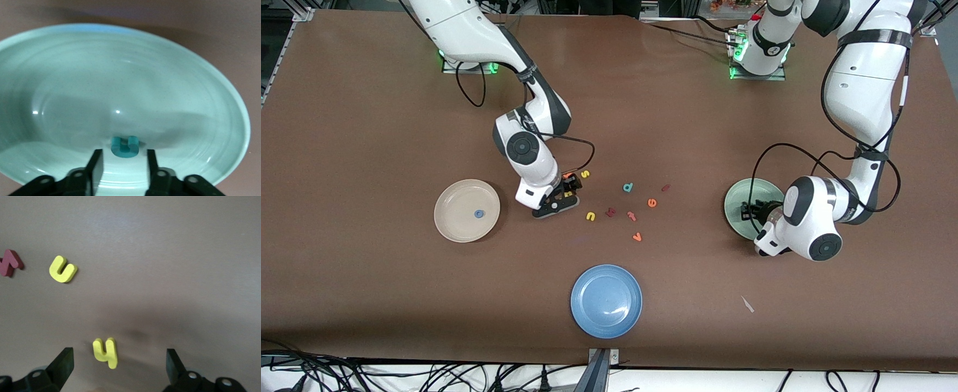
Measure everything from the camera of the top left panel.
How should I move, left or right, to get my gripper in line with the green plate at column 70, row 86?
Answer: Left.
